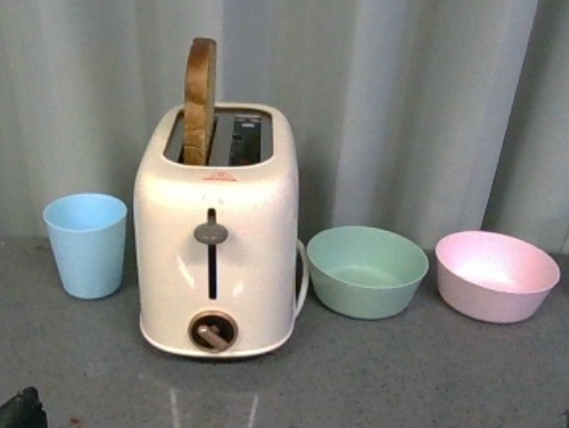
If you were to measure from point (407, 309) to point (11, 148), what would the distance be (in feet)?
1.480

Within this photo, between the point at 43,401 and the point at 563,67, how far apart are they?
57.8cm

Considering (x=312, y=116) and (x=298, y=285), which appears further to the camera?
(x=312, y=116)

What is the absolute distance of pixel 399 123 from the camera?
2.316ft

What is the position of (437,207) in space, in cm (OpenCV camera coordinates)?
(17.0, -0.6, 72.2)

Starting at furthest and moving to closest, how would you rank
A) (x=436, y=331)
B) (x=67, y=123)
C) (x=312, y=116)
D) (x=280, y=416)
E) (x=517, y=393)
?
1. (x=312, y=116)
2. (x=67, y=123)
3. (x=436, y=331)
4. (x=517, y=393)
5. (x=280, y=416)

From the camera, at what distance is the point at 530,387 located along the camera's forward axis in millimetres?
536

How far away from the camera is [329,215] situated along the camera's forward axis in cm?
72.5

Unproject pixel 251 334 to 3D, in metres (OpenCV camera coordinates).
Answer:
(-0.027, 0.098, 0.509)

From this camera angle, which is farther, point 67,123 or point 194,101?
point 67,123

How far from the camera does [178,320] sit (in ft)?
1.641

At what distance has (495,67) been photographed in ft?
2.086

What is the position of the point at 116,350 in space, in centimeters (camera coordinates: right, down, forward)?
(-14.7, 11.9, 54.0)

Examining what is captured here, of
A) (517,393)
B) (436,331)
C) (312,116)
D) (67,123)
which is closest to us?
(517,393)

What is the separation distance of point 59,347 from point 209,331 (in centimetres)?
14.8

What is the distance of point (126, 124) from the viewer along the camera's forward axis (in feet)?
2.259

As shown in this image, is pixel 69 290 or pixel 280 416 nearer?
pixel 280 416

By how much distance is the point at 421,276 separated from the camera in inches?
23.73

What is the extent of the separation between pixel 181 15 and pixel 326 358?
13.96 inches

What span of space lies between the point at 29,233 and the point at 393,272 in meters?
0.420

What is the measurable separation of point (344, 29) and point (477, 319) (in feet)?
1.012

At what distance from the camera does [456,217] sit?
722mm

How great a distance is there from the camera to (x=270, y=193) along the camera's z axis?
471 millimetres
